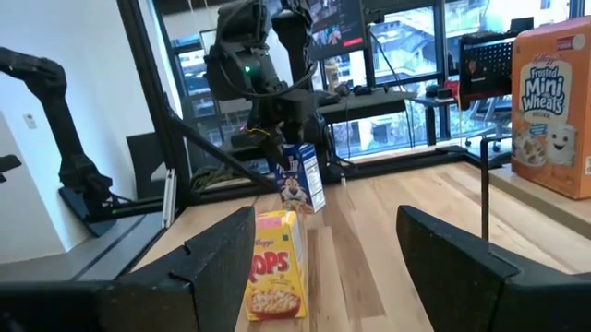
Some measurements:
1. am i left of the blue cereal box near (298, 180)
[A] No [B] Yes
[A] No
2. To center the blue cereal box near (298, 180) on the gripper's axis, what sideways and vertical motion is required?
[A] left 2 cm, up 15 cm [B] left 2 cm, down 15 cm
[B] left 2 cm, down 15 cm
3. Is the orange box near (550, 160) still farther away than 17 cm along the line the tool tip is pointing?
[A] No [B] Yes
[A] No
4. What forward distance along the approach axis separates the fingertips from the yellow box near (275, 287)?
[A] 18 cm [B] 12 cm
[A] 18 cm
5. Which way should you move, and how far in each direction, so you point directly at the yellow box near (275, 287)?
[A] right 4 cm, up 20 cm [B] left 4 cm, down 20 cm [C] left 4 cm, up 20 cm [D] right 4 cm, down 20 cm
[B] left 4 cm, down 20 cm
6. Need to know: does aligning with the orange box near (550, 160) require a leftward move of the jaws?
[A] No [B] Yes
[A] No
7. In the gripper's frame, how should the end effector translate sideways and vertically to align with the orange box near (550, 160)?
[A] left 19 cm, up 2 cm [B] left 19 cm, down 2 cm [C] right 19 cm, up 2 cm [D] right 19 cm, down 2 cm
[D] right 19 cm, down 2 cm
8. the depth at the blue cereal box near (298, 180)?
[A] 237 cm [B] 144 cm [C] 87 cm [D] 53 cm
[D] 53 cm
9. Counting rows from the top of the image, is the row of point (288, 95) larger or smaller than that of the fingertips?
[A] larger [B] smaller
[B] smaller
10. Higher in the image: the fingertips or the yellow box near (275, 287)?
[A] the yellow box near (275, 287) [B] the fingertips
[B] the fingertips
